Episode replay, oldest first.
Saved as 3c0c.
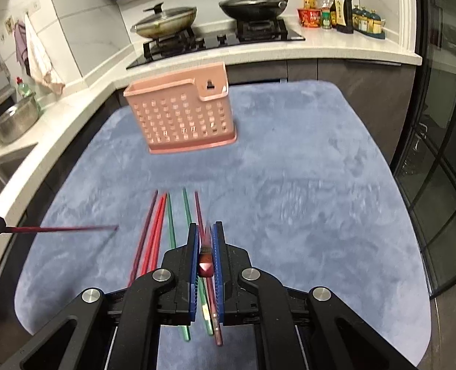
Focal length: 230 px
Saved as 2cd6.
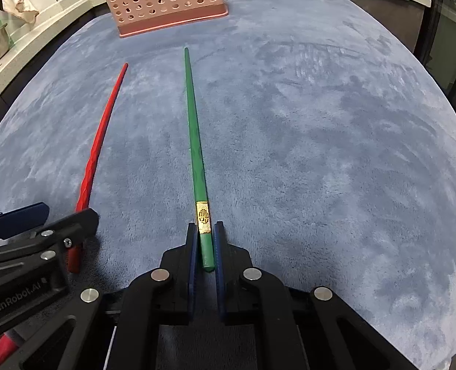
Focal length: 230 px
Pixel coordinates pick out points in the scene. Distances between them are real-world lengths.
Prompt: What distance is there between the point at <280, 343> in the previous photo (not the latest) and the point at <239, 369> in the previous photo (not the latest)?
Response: Looks like 21.6 cm.

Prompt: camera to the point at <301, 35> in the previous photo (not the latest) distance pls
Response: About 74.9 cm.

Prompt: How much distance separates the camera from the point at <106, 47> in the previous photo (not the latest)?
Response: Depth: 88.0 cm.

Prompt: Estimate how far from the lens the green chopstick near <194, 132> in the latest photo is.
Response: It's roughly 16.5 cm from the lens.

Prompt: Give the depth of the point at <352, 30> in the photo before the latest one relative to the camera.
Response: 79.2 cm, roughly.

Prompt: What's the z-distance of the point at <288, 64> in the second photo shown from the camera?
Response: Roughly 19.8 cm.

